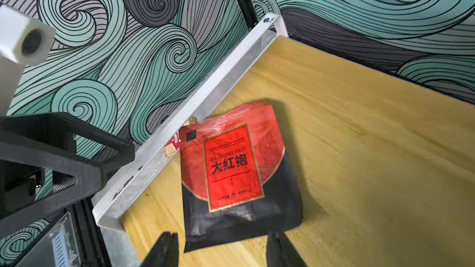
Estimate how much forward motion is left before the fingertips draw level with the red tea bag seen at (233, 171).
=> Approximately 6.3 cm
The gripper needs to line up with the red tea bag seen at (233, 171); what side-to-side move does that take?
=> 1.0 cm right
